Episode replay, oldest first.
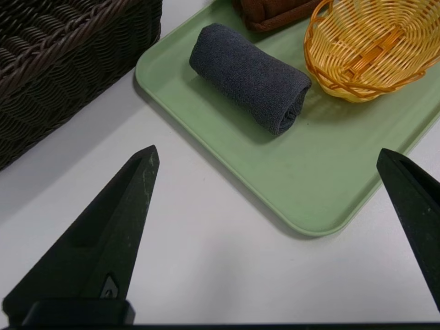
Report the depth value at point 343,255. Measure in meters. Somewhere near 0.236 m.
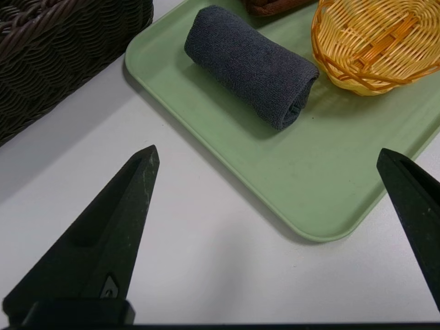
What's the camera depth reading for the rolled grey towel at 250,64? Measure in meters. Maybe 0.231 m.
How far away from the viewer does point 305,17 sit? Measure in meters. 0.298 m.
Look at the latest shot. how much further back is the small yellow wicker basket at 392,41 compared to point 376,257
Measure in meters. by 0.046 m
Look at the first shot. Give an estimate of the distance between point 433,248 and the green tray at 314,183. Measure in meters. Roughly 0.180 m.
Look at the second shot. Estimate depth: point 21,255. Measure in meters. Somewhere near 0.249 m.
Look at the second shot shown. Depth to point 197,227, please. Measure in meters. 0.240 m.
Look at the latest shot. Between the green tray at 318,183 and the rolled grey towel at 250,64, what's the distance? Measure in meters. It's about 0.111 m.
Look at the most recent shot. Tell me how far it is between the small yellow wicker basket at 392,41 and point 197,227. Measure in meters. Just about 0.244 m.
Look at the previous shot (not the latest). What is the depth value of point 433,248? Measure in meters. Around 0.081 m.
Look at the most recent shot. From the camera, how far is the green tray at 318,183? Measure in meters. The depth is 0.239 m.
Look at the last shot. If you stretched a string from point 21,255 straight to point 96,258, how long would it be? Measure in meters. approx 0.224 m
